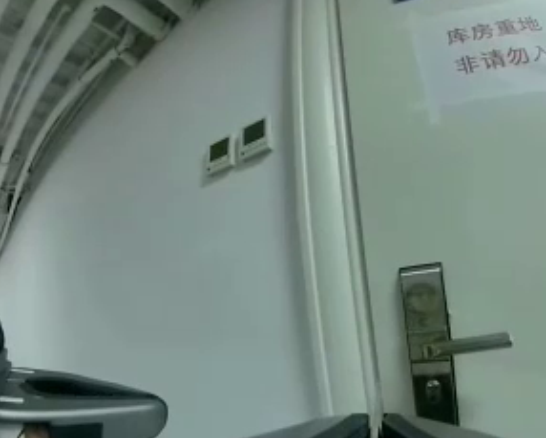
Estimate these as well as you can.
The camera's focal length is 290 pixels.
<question>Estimate the distance from the camera to point (539, 62).</question>
<answer>It's about 33.6 centimetres away.</answer>
<question>Which of these is closer to the viewer: point (527, 157) or point (191, 234)?</question>
<answer>That would be point (527, 157).</answer>
<question>From the viewpoint of this shot, is point (300, 293) under 29 centimetres away?</question>
<answer>No.</answer>
<question>If I drew a straight line from point (527, 157) to point (256, 163), how long would it be?</question>
<answer>roughly 52.4 centimetres</answer>
<question>Point (525, 222) and point (256, 163): which is further from the camera?</question>
<answer>Point (256, 163) sits farther back.</answer>
